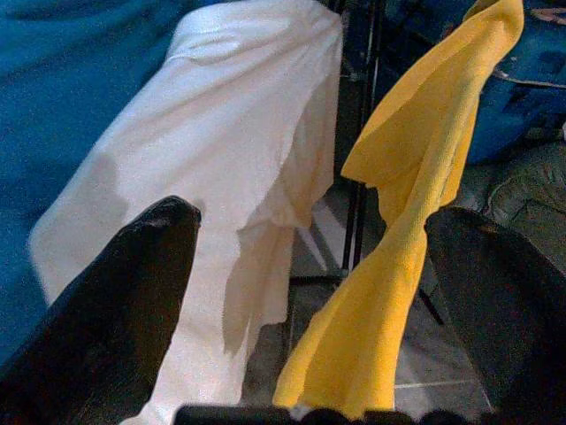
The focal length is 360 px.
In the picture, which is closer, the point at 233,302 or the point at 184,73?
the point at 184,73

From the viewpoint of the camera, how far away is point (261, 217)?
34.7 centimetres

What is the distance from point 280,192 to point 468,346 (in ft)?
0.955

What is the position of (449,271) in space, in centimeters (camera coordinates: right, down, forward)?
(4.3, 1.7, 9.3)

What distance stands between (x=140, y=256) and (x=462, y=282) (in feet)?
0.243

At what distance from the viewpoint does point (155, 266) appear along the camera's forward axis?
73 mm

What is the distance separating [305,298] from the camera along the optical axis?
90.6 cm

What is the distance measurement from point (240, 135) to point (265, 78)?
0.170 feet

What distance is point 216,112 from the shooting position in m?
0.246

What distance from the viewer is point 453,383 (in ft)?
2.769

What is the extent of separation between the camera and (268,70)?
286mm

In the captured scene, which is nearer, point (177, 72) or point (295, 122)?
point (177, 72)

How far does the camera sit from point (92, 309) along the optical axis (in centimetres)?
6.0

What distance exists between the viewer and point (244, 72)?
0.257m

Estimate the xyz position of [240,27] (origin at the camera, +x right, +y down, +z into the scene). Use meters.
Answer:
(-0.028, -0.122, 0.244)

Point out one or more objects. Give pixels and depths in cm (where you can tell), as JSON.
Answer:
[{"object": "white shirt", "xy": [203, 159], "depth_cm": 24.9}, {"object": "yellow shirt", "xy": [399, 229]}]

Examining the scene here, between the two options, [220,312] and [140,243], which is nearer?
[140,243]

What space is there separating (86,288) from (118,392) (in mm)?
20
